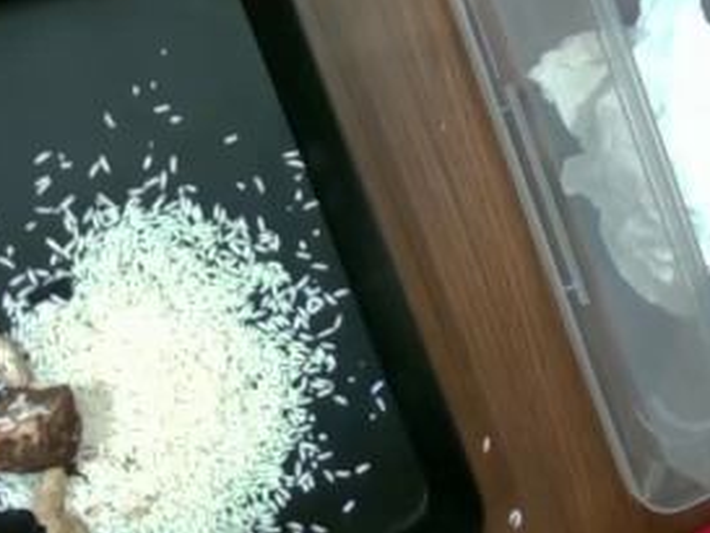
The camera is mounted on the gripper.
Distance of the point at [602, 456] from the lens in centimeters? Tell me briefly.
The distance from the camera to the point at [602, 456] is 38 cm.
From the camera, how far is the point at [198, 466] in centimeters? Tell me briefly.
The distance from the camera to the point at [198, 466] is 34 cm.
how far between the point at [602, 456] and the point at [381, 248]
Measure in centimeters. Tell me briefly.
The point at [602, 456] and the point at [381, 248] sit about 15 cm from each other.
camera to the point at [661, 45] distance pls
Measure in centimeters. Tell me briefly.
In this image, the depth of the point at [661, 45] is roughly 35 cm.
